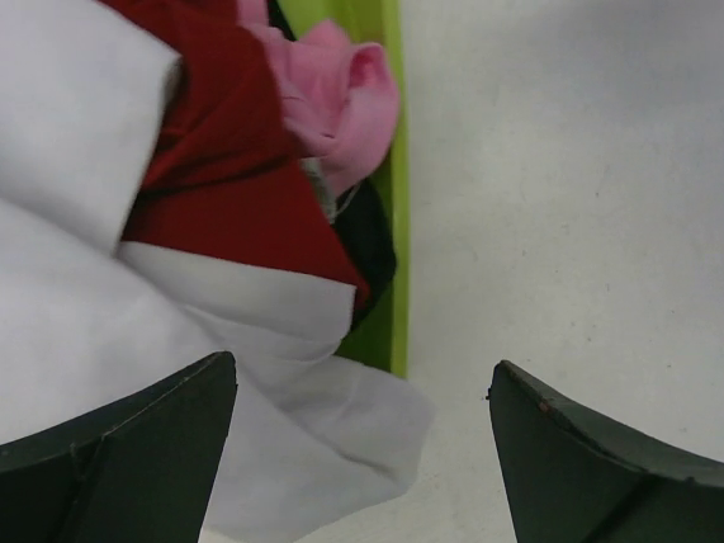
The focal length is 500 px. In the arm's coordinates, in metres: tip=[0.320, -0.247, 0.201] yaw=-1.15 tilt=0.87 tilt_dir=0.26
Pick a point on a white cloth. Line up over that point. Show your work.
White cloth: at (74, 333)
Going straight down, the gripper lands at: (336, 343)
Offset right in the picture ≈ -0.094 m
Offset up in the picture ≈ 0.007 m
Picture right, in the arm's axes = (cos(yaw), sin(yaw)) = (cos(-1.15), sin(-1.15)) = (0.408, -0.913)
Picture up, in the arm's axes = (-sin(yaw), cos(yaw)) = (0.913, 0.408)
Move = offset right × picture right + offset up × picture up = -0.094 × (0.408, -0.913) + 0.007 × (0.913, 0.408) = (-0.032, 0.089) m
New position = tip + move = (0.320, -0.247) + (-0.032, 0.089) = (0.288, -0.158) m
Distance to move = √((-0.032)² + 0.089²) = 0.095 m
Lined up to begin with (within 0.02 m)? 0.095 ≥ 0.02, so no
